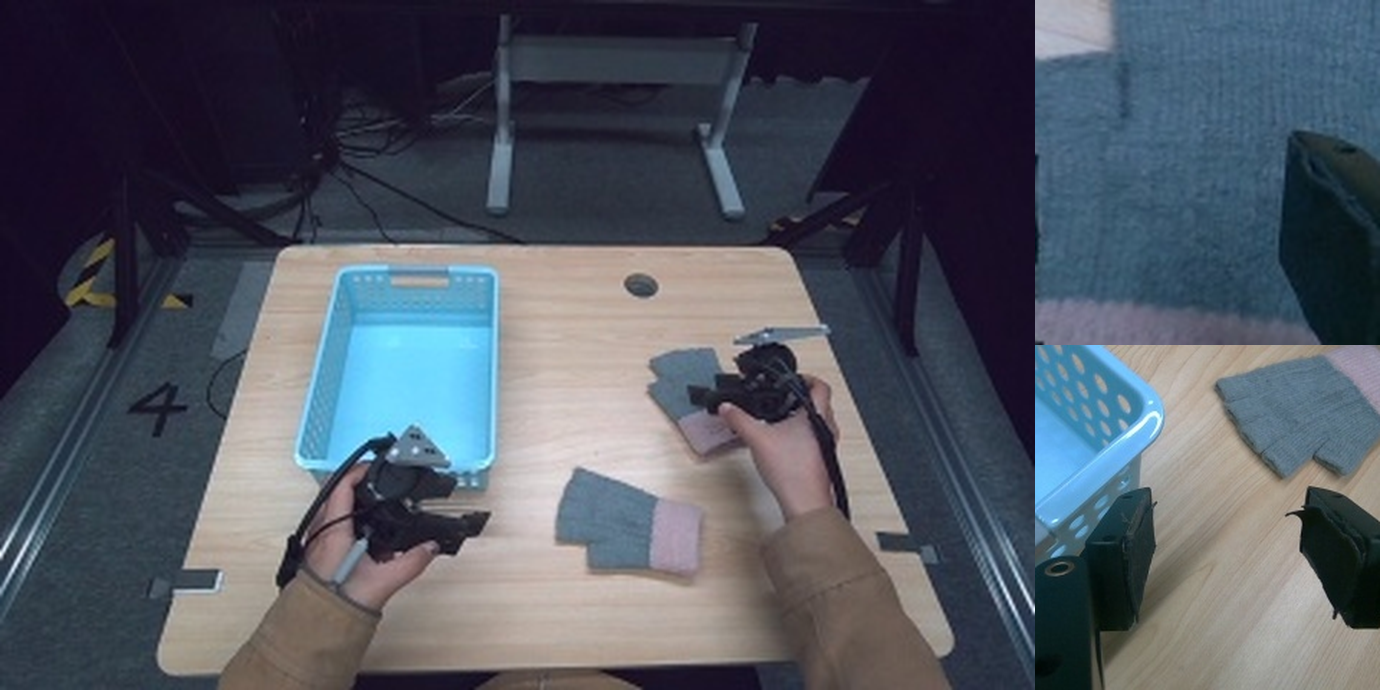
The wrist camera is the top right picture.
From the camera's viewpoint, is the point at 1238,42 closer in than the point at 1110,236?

No

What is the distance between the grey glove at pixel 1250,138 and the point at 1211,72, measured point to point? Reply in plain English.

Estimated: 0.021 m.

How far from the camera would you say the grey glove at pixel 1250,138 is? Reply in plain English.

The grey glove at pixel 1250,138 sits about 0.155 m away.

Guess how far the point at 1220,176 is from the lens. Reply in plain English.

0.146 m or so.

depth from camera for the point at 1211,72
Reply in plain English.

About 0.163 m.

